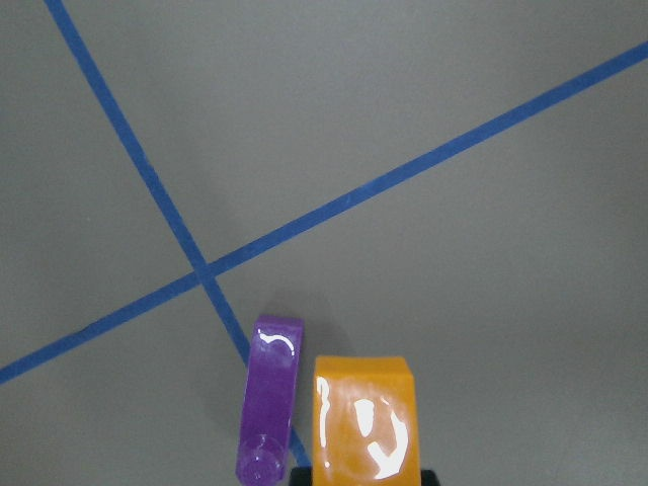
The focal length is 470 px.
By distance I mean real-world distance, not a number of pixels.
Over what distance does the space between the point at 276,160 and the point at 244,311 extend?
10.4 centimetres

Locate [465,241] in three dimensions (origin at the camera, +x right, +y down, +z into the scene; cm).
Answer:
(9.4, 0.0, 31.3)

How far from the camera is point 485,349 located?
0.320m

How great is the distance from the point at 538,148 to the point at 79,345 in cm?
33.7

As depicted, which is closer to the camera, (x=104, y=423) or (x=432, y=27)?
(x=432, y=27)

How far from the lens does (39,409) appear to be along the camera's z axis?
0.328 meters

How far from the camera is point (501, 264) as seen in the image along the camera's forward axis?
0.314 meters

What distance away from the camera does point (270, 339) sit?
0.294 m

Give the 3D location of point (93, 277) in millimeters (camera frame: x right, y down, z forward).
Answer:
(-158, 25, 319)

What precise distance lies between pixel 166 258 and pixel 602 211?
0.293 metres

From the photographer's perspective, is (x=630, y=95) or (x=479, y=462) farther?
(x=479, y=462)

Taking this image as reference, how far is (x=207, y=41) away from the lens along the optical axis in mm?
304

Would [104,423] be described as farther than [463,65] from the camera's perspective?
Yes

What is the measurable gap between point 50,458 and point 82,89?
0.257 m

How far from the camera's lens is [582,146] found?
12.07 inches

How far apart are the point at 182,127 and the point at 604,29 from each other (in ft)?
0.921

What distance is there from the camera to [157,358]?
12.73 inches

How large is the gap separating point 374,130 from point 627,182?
0.171m

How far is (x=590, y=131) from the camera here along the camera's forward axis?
305 millimetres

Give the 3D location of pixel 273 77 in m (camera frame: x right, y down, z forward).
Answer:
(-0.034, -0.107, 0.305)

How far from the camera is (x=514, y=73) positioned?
30.3 cm
